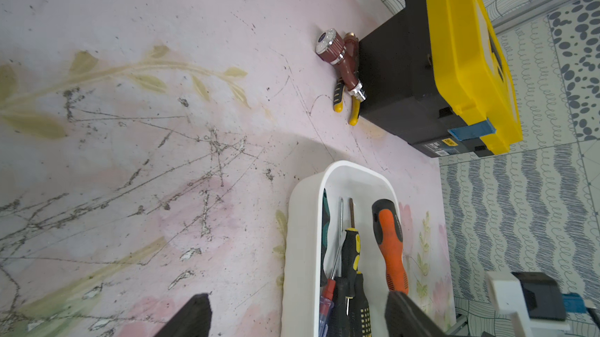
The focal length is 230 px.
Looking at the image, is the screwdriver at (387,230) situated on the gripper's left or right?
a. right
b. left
a.
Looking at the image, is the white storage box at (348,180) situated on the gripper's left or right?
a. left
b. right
b.
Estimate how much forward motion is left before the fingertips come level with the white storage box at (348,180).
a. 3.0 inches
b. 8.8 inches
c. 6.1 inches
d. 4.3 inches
b.
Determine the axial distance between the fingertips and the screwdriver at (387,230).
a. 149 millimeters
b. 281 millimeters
a.
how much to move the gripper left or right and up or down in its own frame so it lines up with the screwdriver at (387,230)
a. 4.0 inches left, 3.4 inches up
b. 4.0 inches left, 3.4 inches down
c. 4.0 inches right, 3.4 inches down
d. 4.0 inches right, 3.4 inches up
c.
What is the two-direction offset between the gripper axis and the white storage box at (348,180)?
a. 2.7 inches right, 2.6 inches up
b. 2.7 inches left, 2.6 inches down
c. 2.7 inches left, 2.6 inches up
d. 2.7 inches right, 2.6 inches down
d.
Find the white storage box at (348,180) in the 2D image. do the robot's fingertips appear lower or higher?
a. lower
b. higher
a.
